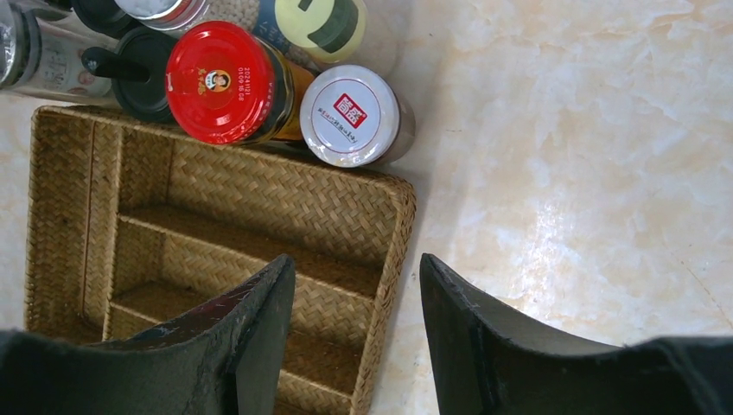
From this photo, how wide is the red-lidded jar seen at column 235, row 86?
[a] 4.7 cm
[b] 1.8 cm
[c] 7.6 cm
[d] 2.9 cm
[c] 7.6 cm
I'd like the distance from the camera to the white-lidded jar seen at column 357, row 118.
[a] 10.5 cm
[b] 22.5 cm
[b] 22.5 cm
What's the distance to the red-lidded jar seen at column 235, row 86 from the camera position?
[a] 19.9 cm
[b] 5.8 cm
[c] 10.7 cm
[a] 19.9 cm
